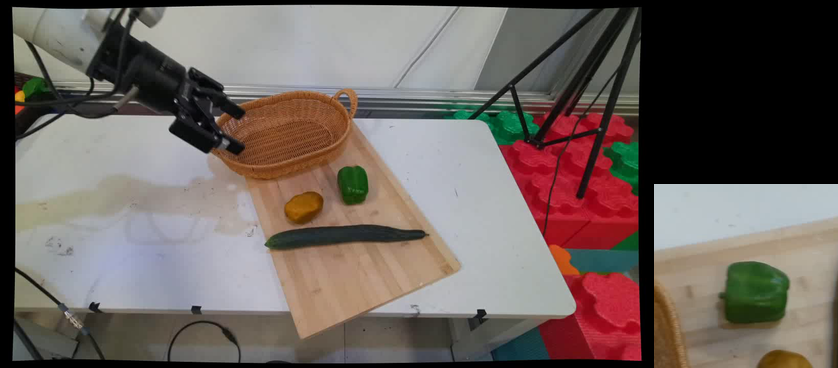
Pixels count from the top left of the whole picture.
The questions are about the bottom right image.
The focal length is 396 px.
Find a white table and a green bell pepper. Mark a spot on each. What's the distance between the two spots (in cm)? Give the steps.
White table: at (725, 198), depth: about 63.9 cm
Green bell pepper: at (755, 293), depth: about 46.4 cm
Offset in the image plane: about 17.6 cm
Depth offset = 63.9 - 46.4 = 17.5 cm
Total distance = sqrt(offset in the image plane^2 + depth offset^2) = sqrt(17.6^2 + 17.5^2) = 24.8 cm
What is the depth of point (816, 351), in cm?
49.8
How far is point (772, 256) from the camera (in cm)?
56.8
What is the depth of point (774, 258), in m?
0.57
